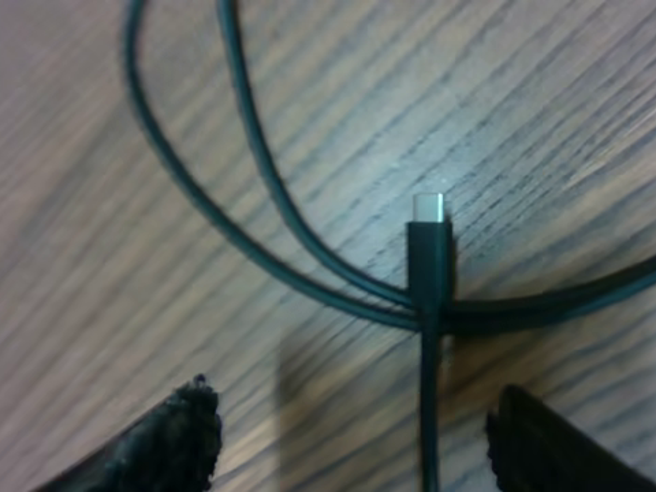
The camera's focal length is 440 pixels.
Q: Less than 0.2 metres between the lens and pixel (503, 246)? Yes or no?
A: Yes
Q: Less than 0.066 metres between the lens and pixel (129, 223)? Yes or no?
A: No
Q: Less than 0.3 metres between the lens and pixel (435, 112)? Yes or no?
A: Yes
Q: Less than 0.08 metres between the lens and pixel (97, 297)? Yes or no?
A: No
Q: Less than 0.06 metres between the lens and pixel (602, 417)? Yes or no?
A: No
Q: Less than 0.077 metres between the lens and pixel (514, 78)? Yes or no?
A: No
